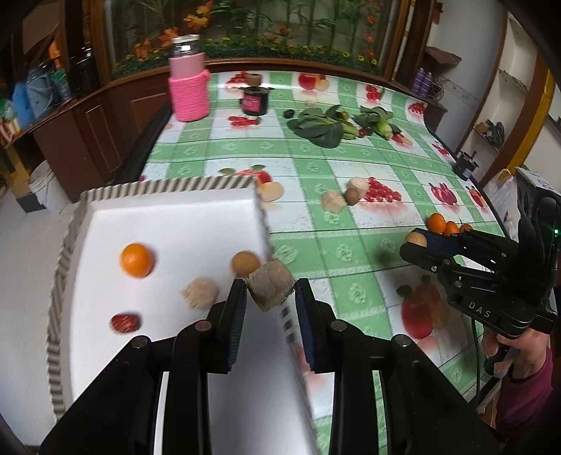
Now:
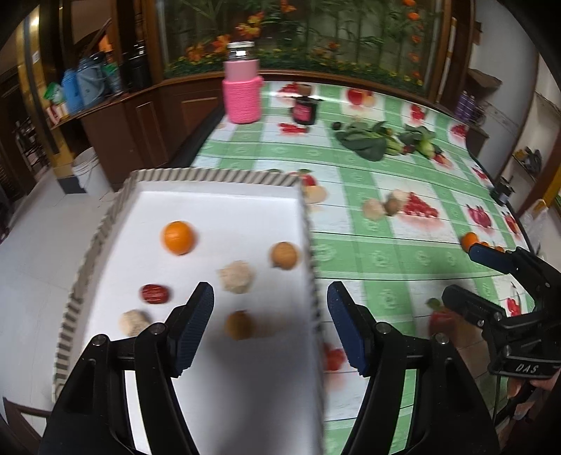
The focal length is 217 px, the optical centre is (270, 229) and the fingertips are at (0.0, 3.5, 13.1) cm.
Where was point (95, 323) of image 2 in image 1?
[78, 361]
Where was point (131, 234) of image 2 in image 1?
[91, 261]
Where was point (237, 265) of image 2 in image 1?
[199, 283]
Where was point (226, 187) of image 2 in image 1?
[178, 197]
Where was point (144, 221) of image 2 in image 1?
[101, 244]
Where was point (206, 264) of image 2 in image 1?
[169, 285]
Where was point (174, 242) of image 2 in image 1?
[134, 266]
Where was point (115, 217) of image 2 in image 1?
[73, 246]
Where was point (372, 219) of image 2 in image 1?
[332, 211]
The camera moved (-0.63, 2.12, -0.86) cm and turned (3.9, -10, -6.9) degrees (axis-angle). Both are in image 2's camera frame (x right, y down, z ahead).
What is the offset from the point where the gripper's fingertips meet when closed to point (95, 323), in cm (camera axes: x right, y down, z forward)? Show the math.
Match in image 1: (78, 361)
Lens distortion: too large to triangulate
Depth ≈ 14.8 cm
Right of the camera ≈ -17.4 cm
Down from the camera ≈ 9.4 cm
From the fingertips = (right, down, depth) − fingertips = (-17.4, 9.4, 14.8) − (0.0, 3.5, 13.1) = (-17.4, 5.9, 1.7) cm
Would the fingertips close on that exact spot? no
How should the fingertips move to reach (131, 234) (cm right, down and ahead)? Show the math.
Match in image 1: (91, 261)
Lens distortion: too large to triangulate
Depth ≈ 22.1 cm
Right of the camera ≈ -16.6 cm
Down from the camera ≈ 0.6 cm
From the fingertips = (right, down, depth) − fingertips = (-16.6, 0.6, 22.1) − (0.0, 3.5, 13.1) = (-16.6, -2.9, 9.0) cm
Would the fingertips close on that exact spot? no
